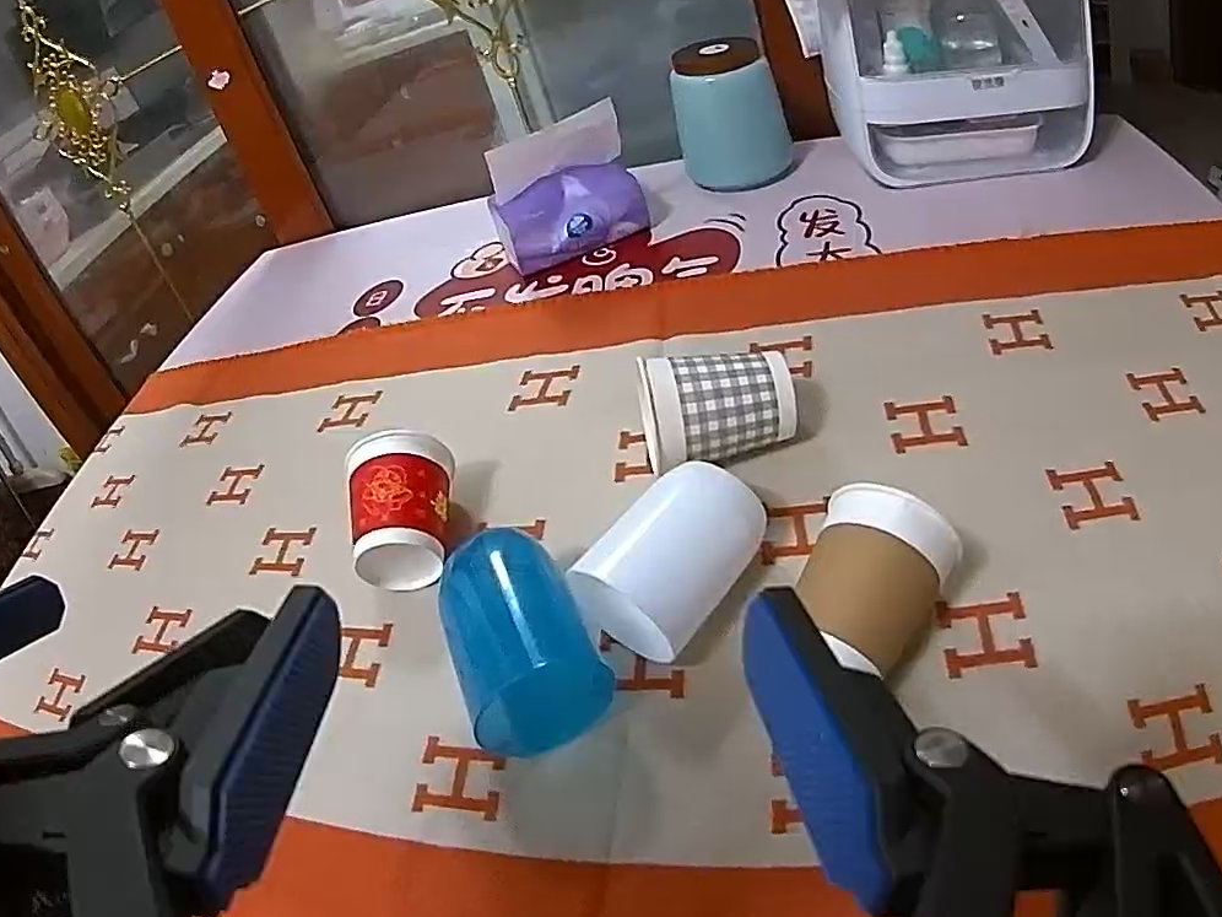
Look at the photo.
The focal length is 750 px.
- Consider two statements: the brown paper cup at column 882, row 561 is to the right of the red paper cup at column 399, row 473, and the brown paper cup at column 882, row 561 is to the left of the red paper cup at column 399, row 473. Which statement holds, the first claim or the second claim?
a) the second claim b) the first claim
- b
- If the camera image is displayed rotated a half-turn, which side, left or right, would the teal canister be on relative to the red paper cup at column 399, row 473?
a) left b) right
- a
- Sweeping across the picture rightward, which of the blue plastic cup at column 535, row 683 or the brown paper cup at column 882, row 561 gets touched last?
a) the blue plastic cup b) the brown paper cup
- b
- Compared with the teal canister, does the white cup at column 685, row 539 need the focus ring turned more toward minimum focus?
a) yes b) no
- a
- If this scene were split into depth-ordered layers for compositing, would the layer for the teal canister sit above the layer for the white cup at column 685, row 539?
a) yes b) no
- b
